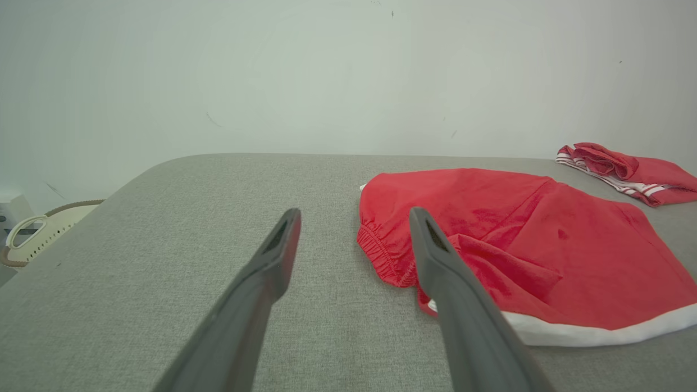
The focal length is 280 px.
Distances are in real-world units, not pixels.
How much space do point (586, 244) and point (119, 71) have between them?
81.0 cm

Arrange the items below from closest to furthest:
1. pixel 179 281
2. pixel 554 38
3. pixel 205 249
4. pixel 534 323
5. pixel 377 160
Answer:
pixel 534 323 < pixel 179 281 < pixel 205 249 < pixel 377 160 < pixel 554 38

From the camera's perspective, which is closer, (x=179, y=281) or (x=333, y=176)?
(x=179, y=281)

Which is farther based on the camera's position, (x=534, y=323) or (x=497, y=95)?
(x=497, y=95)

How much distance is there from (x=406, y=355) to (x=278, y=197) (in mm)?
221

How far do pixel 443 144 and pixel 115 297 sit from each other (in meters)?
0.634

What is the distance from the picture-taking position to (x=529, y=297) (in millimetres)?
198

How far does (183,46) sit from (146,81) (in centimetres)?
11.2

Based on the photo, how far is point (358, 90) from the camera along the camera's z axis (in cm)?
57.6

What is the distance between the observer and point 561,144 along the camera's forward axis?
66.6cm

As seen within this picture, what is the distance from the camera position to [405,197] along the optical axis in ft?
0.824

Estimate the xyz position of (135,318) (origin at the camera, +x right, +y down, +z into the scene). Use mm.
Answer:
(-164, 94, 206)

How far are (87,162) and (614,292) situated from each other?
3.098 feet

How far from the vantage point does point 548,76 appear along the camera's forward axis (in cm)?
58.6

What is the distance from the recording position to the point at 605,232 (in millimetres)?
274

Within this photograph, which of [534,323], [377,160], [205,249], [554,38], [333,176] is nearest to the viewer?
[534,323]

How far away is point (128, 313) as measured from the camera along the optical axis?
209mm

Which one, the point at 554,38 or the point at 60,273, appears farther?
the point at 554,38

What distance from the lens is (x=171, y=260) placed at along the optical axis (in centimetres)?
25.2

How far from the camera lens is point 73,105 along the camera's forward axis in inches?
21.89

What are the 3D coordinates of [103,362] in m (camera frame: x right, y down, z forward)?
(-0.168, 0.115, 0.180)

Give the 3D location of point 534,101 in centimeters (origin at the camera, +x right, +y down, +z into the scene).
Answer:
(42.7, -21.8, 61.1)

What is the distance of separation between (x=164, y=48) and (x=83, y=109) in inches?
9.43
